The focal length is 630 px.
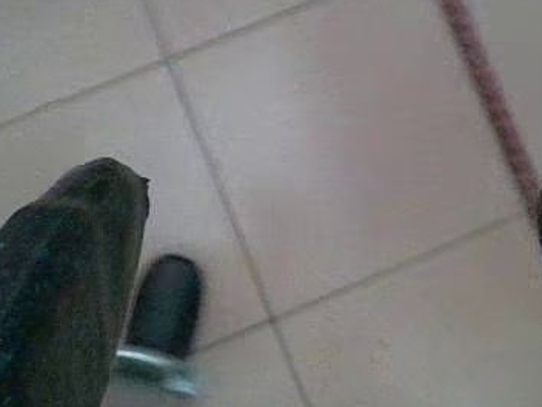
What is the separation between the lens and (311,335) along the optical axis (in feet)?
2.15

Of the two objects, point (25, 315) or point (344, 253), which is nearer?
point (25, 315)

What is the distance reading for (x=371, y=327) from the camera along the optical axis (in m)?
0.66

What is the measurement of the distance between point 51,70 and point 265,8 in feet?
0.77

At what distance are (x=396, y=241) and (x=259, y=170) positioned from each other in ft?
0.53

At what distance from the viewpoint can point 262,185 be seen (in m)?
0.65

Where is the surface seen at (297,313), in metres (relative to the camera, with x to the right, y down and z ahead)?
(0.028, 0.114, 0.656)

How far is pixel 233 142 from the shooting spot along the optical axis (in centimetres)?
64.8

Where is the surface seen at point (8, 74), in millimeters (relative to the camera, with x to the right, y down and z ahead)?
(-274, -134, 639)

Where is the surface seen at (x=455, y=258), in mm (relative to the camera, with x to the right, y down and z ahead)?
(194, 57, 657)

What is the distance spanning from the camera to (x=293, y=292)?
655mm

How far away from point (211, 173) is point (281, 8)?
0.19 metres

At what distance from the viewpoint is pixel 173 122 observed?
64.5 centimetres

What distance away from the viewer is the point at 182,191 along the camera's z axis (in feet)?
2.13

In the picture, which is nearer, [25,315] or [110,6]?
[25,315]

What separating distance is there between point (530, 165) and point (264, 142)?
28.7cm

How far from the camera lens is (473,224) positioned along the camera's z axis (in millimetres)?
656

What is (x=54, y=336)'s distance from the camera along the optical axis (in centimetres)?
6.7

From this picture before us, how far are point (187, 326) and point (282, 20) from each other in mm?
329

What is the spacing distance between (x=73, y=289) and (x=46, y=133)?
2.019ft

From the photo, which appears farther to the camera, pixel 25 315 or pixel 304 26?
pixel 304 26
